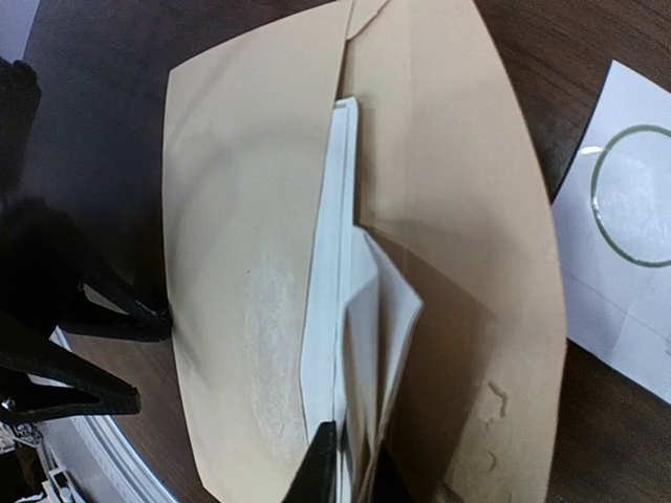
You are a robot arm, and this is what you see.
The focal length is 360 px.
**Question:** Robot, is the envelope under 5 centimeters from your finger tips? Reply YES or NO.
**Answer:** NO.

